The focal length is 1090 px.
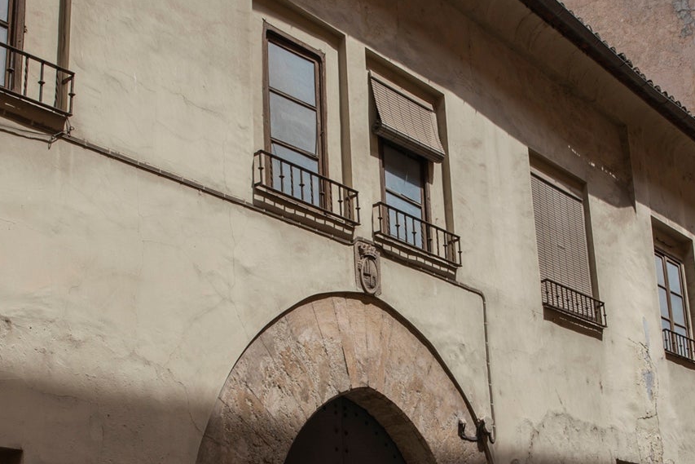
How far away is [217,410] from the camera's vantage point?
6775 mm

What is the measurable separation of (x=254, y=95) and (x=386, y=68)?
1.82 m

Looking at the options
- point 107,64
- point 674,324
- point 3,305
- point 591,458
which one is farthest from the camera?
point 674,324

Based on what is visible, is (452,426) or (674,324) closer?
(452,426)

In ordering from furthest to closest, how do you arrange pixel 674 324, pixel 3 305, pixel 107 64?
1. pixel 674 324
2. pixel 107 64
3. pixel 3 305

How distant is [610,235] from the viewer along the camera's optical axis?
11.9 meters

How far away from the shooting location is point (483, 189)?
1006cm

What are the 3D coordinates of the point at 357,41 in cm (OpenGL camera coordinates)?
(9, 153, -907)

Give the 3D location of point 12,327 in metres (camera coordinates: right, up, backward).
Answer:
(-1.75, -0.51, -5.78)

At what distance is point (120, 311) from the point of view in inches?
250

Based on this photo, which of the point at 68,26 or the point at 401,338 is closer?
the point at 68,26

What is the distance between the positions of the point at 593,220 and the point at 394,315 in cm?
392

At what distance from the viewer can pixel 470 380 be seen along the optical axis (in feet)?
30.0

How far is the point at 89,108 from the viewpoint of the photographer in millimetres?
6570

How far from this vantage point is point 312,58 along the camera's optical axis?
8731 millimetres

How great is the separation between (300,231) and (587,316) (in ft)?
14.1

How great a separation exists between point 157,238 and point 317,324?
1.55 m

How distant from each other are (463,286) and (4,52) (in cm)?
446

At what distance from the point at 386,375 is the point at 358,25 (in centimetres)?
291

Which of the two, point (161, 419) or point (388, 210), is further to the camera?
point (388, 210)

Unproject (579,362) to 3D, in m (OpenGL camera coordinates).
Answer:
(2.32, -1.30, -10.71)

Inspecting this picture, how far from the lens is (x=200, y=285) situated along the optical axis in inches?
272

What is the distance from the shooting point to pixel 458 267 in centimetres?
939
